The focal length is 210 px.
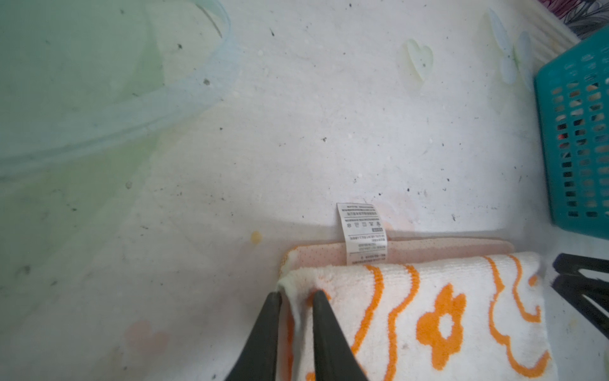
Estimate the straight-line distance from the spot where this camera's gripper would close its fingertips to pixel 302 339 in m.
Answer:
0.015

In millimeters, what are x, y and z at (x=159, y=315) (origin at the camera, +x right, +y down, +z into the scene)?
(-59, 53, 93)

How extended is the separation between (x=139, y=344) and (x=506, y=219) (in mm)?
312

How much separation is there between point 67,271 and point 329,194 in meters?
0.123

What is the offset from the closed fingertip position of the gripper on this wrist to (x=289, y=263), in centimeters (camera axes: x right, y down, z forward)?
(-0.3, -1.1, 2.1)

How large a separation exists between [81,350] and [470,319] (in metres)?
0.218

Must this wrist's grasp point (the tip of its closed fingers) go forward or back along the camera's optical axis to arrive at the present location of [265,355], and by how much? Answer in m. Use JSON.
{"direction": "back", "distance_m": 0.031}

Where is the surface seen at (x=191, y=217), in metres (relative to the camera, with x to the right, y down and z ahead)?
(-0.050, 0.015, 0.101)

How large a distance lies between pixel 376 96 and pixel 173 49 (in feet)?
0.431

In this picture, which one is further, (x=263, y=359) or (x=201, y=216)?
(x=201, y=216)

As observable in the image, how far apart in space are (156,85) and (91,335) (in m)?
0.100

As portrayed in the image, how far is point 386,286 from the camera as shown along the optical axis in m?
0.118

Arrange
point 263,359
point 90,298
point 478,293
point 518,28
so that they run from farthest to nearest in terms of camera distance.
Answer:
point 518,28
point 478,293
point 90,298
point 263,359

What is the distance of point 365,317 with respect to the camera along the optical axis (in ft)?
0.371

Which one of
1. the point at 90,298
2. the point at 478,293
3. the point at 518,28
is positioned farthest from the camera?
the point at 518,28

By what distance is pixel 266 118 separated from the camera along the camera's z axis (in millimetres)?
121

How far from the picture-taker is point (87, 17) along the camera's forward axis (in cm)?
9.2

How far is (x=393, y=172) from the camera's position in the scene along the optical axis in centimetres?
15.8

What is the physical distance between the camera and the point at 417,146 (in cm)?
17.3

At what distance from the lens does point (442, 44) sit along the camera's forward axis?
202 millimetres

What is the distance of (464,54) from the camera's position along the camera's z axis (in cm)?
21.6

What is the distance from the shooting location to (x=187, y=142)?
0.103 metres

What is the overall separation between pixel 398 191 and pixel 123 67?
0.569 feet

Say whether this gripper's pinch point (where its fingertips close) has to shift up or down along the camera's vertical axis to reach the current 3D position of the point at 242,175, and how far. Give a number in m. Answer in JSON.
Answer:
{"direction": "up", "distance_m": 0.055}

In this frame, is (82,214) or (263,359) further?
(82,214)

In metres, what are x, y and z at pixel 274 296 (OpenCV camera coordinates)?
(-0.009, 0.044, 0.089)
